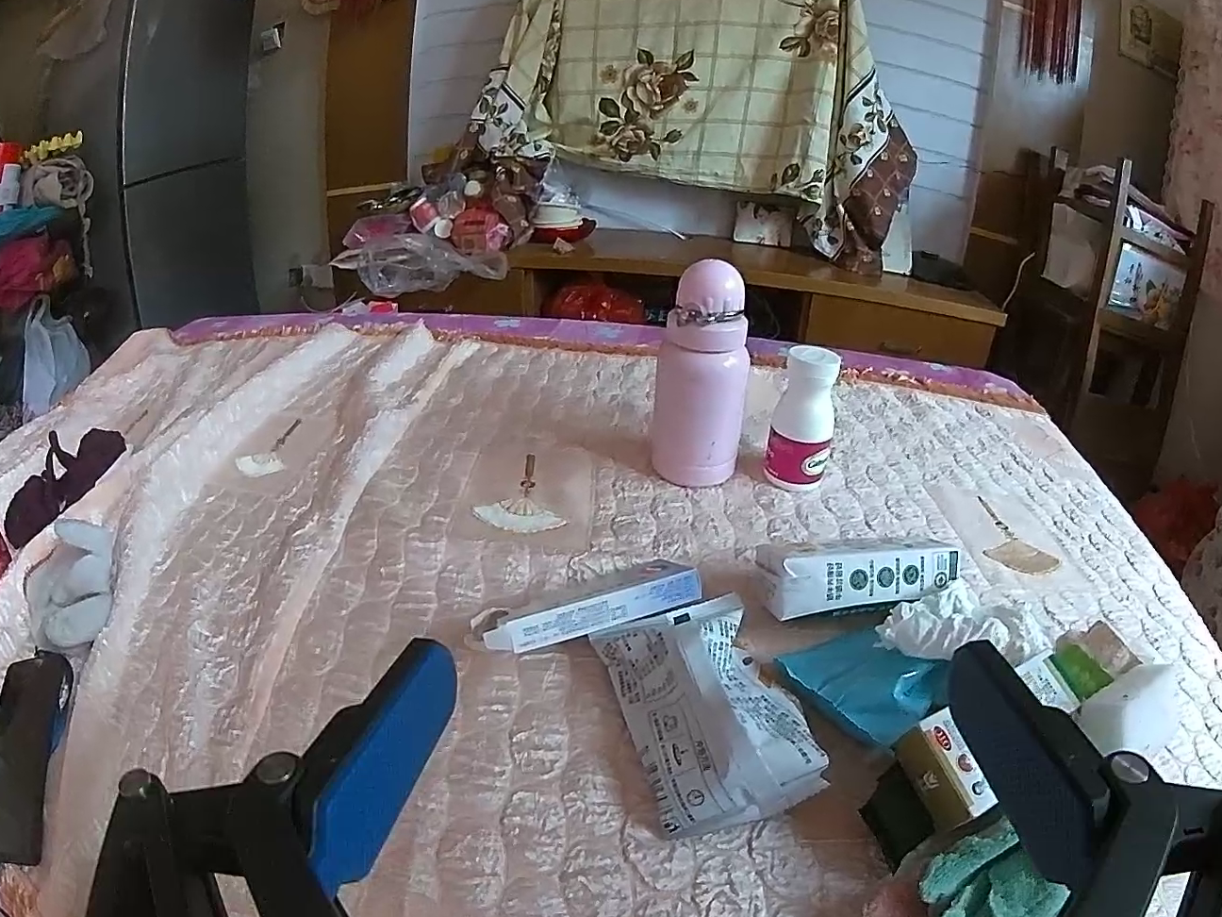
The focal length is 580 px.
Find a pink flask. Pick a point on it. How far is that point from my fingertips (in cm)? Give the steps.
Where the fingertips would meet: at (695, 630), depth ~ 13.1 cm
Pink flask: at (701, 389), depth ~ 40.5 cm
Ahead = object depth - fingertip depth = 40.5 - 13.1 = 27.4 cm
Right of the fingertips ~ 0.4 cm
Down from the fingertips ~ -9.8 cm
Total distance = sqrt(ahead**2 + right**2 + down**2) = sqrt(27.4**2 + 0.4**2 + (-9.8)**2) = 29.1 cm
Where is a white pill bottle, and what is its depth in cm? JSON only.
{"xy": [803, 417], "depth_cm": 42.6}
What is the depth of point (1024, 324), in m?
1.500
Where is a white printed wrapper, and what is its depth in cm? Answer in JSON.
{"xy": [714, 719], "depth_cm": 23.5}
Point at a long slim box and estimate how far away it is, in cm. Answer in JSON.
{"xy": [596, 610], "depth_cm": 28.5}
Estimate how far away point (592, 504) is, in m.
0.418
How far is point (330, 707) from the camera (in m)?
0.242
